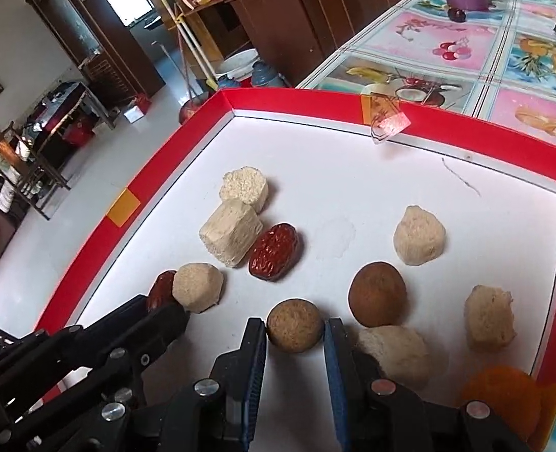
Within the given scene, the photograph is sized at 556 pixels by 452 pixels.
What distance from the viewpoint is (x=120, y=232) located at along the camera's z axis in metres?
0.210

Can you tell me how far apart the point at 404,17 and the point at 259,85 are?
124.3 cm

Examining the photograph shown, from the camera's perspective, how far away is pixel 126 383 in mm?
96

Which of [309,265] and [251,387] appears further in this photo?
[309,265]

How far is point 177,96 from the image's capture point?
8.848 ft

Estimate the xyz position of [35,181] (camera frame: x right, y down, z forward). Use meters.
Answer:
(-2.653, -0.527, 2.668)

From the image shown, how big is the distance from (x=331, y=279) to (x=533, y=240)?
10.3 centimetres

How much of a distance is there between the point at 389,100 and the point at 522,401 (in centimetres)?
15.7

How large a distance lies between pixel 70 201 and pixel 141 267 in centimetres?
289.5

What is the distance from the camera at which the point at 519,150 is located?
0.124 metres

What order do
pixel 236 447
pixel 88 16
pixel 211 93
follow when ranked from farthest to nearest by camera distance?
pixel 88 16 > pixel 211 93 > pixel 236 447

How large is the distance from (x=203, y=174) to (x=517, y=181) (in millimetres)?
206

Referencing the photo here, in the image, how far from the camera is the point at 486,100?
18.3cm

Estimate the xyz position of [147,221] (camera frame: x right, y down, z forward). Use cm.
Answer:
(-9.7, -0.5, 22.0)

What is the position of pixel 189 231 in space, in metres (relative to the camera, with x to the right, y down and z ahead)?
(-0.057, 0.003, 0.196)

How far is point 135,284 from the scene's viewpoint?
0.188 m

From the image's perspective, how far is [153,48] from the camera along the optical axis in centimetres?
331.4

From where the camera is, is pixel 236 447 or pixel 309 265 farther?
pixel 309 265

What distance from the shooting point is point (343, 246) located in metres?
0.150

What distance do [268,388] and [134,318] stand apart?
79mm

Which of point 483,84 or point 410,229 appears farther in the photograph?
point 483,84

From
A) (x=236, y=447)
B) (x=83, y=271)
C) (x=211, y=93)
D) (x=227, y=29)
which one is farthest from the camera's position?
(x=211, y=93)

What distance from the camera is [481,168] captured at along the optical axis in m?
0.146
